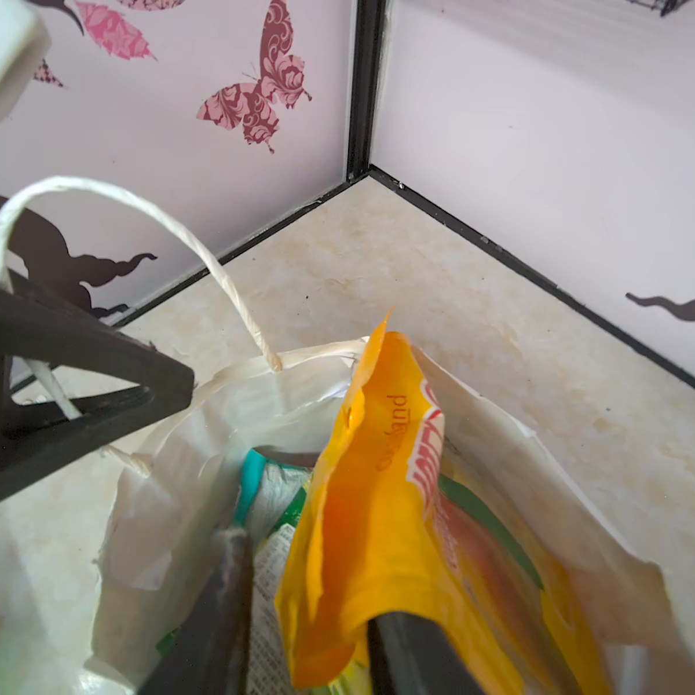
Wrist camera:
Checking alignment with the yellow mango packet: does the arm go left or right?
right
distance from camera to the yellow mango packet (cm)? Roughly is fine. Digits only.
7
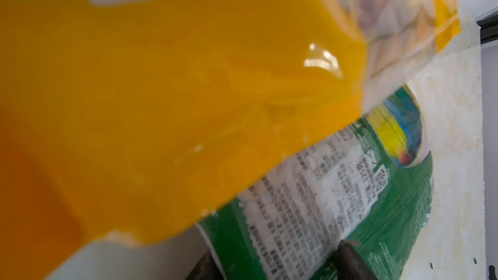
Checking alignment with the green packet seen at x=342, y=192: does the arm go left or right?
right
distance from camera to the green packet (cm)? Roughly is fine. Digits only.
9
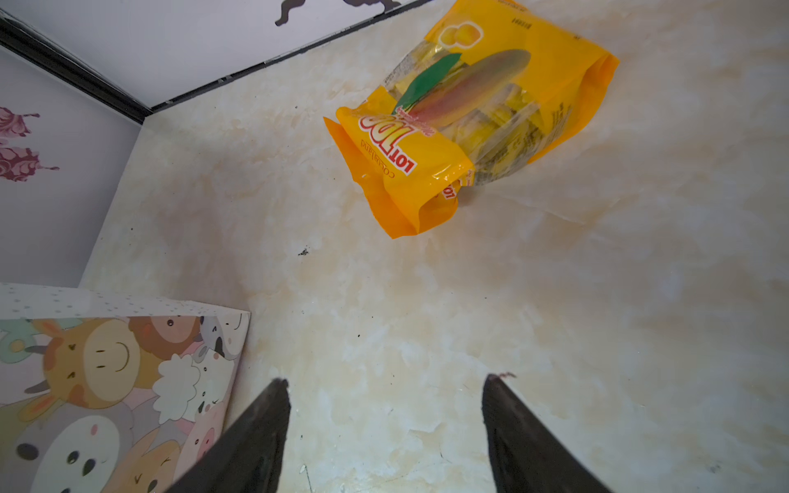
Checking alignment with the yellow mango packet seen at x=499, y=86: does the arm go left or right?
right
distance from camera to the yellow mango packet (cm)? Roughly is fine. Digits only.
18
